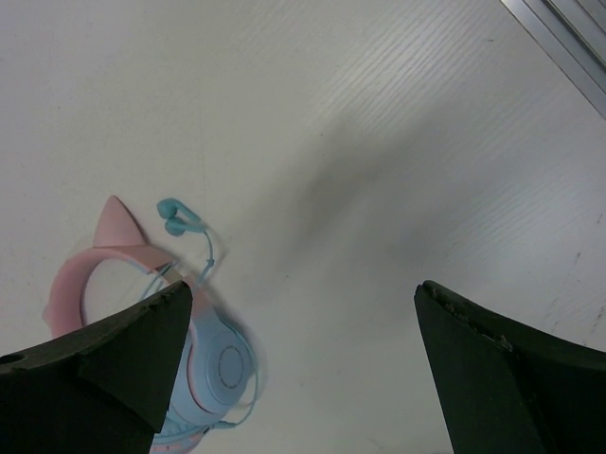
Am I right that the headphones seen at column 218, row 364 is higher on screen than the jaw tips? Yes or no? No.
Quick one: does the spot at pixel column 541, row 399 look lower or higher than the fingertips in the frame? In the frame, the spot at pixel column 541, row 399 appears lower than the fingertips.
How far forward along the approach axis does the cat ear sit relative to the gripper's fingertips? Around 14.1 centimeters to go.
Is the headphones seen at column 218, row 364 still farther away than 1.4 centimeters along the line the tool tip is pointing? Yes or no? Yes
